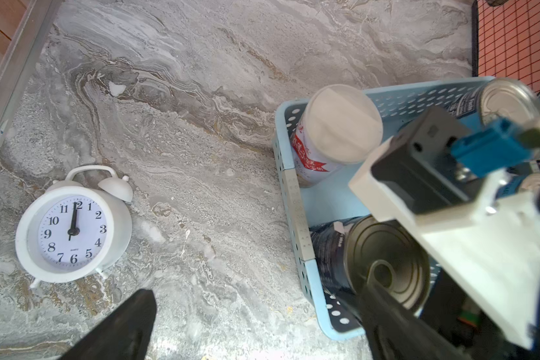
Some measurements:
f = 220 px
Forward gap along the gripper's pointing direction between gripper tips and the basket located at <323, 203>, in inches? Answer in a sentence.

To be level with the basket located at <323, 203>, the gripper must still advance 6.9 inches.

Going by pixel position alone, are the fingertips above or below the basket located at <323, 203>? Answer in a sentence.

In the camera image, the fingertips are below the basket located at <323, 203>.

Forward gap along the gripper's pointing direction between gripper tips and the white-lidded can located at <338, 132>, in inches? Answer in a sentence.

To be level with the white-lidded can located at <338, 132>, the gripper must still advance 4.2 inches.

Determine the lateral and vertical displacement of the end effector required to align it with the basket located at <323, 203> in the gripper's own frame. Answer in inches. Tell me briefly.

The gripper should go 3.3 inches right and 3.1 inches down.

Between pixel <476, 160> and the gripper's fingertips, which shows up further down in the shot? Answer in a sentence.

In the shot, the gripper's fingertips appear further down.

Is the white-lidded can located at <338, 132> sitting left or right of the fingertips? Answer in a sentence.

With the gripper as reference, the white-lidded can located at <338, 132> sits to the right.

